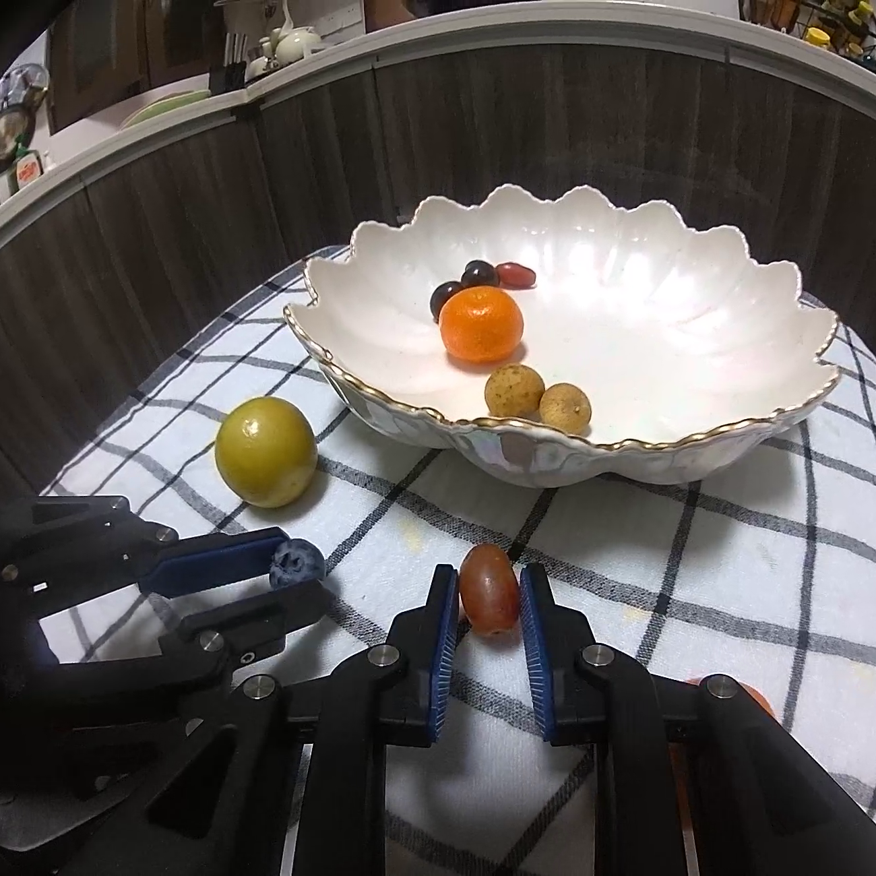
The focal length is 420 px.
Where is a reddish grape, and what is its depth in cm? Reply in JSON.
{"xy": [490, 589], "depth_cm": 11.4}
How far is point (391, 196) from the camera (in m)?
0.684
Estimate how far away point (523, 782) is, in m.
0.097
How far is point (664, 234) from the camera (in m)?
0.255
